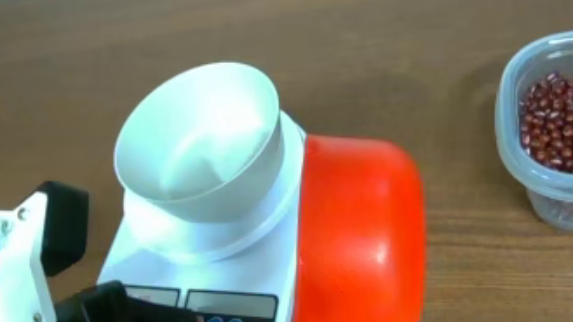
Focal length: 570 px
Query: Of the spot at pixel (251, 82) and the spot at pixel (4, 187), which sits deeper in the scene? Reply in plain English.
Result: The spot at pixel (4, 187) is the more distant one.
Query: The spot at pixel (197, 141) and the spot at pixel (276, 319): which one is nearer to the camera? Reply in plain English.
Result: That's the spot at pixel (276, 319).
Query: In this picture, how far from the camera is the spot at pixel (192, 190) (centimetres)? Reply in plain English.
Result: Roughly 41.1 centimeters.
Query: Estimate the distance between the camera and the spot at pixel (131, 291). (in centimetres) Reply in plain English.
Result: 39.9 centimeters, roughly.
Query: What's the depth of the spot at pixel (265, 185) in this frame (centimetres)? Reply in plain English.
Result: The camera is 37.3 centimeters from the spot at pixel (265, 185).
